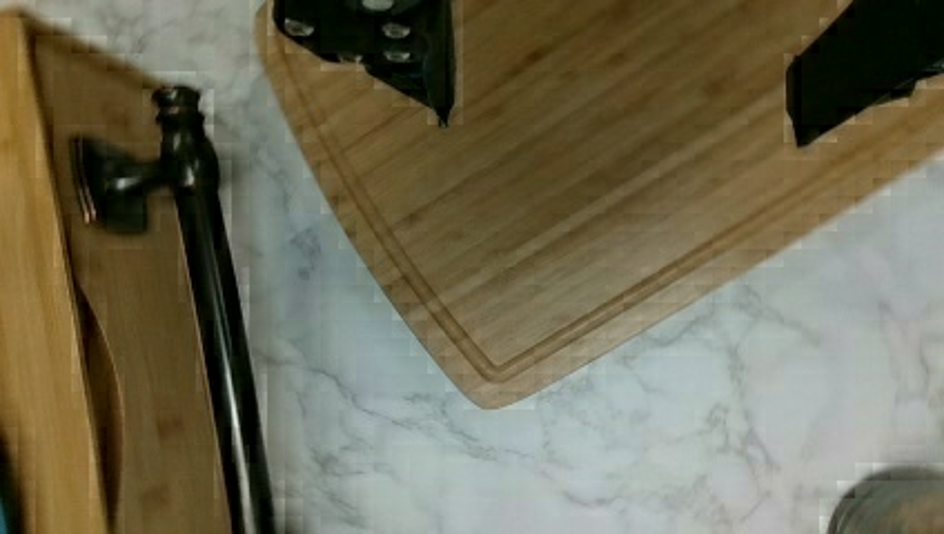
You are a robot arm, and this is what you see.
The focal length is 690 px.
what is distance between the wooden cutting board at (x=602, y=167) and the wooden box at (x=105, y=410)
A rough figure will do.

~29 cm

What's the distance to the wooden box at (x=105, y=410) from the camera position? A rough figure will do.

~33 cm

